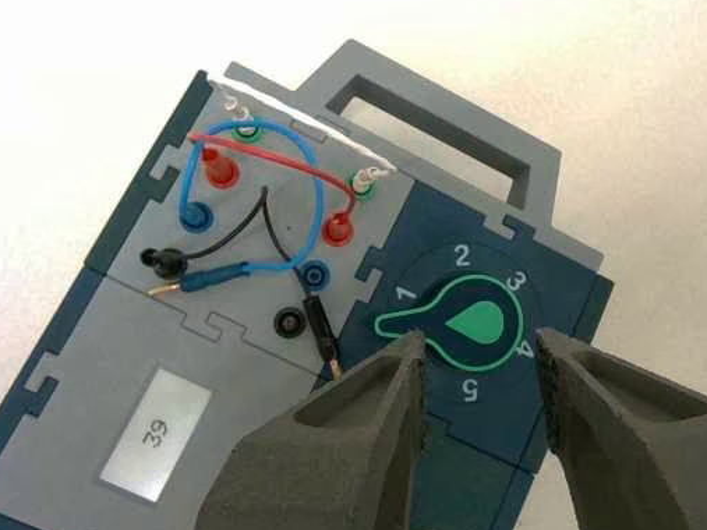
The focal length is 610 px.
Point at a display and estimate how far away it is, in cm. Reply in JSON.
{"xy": [155, 433], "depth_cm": 25.9}
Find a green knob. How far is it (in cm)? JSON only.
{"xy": [474, 320], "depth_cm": 26.9}
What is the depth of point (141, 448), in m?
0.26
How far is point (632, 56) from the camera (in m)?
0.42
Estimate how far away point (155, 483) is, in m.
0.26
